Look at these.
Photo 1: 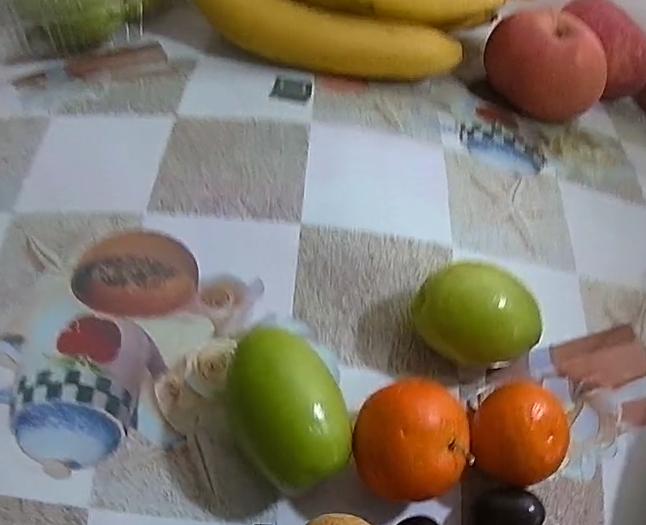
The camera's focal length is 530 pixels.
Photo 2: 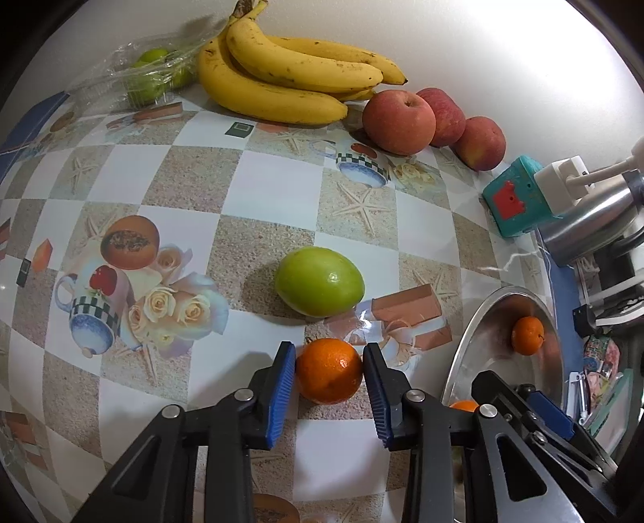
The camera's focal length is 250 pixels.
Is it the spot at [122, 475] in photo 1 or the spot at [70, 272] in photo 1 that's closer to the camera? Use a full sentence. From the camera's viewpoint, the closer of the spot at [122, 475] in photo 1 and the spot at [70, 272] in photo 1 is the spot at [122, 475] in photo 1.
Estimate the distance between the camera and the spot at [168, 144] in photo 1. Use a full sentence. The distance from the camera to the spot at [168, 144] in photo 1 is 24 cm.
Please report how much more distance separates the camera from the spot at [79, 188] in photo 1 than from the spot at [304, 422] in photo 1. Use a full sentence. Depth-wise, the spot at [79, 188] in photo 1 exceeds the spot at [304, 422] in photo 1 by 8 cm.
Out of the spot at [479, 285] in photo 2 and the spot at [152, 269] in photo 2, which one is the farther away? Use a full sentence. Of the two, the spot at [479, 285] in photo 2 and the spot at [152, 269] in photo 2, the farther is the spot at [479, 285] in photo 2.
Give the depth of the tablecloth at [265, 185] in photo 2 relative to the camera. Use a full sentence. The tablecloth at [265, 185] in photo 2 is at a depth of 17 cm.
